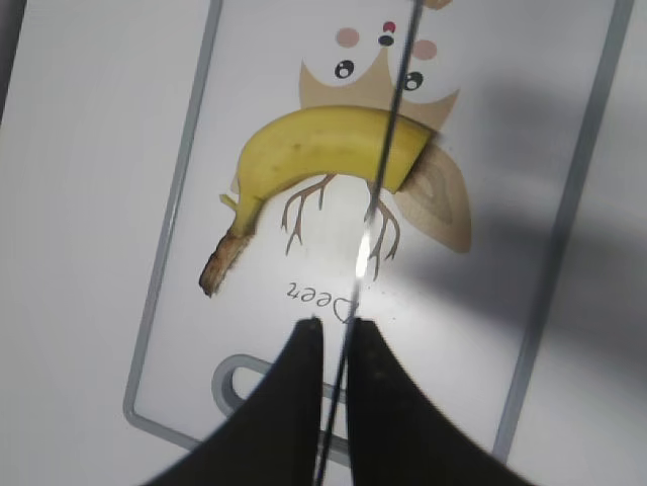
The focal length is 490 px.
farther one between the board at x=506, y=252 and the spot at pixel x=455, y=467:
the board at x=506, y=252
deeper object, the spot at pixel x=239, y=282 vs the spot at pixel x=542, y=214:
the spot at pixel x=239, y=282
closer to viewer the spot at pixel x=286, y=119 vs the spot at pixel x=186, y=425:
the spot at pixel x=286, y=119
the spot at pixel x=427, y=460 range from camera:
6.7cm
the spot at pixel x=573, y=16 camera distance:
24.9cm
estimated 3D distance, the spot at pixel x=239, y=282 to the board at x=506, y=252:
15.7cm
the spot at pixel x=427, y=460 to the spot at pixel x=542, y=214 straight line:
21.6cm
